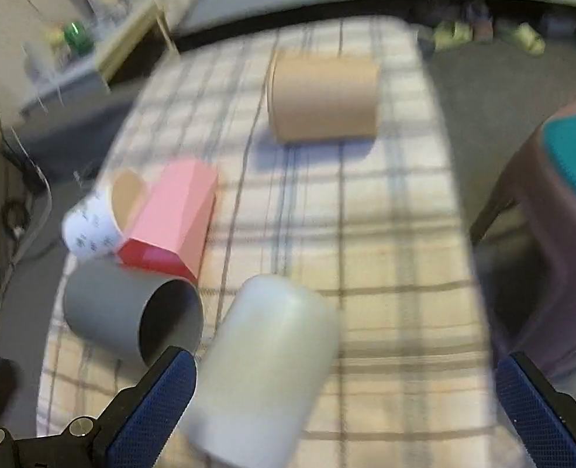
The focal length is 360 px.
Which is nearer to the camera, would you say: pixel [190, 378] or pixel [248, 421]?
pixel [190, 378]
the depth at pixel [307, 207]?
around 294 millimetres
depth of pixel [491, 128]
around 906 millimetres
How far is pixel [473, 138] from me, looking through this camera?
around 904 millimetres
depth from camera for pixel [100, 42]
around 858 millimetres
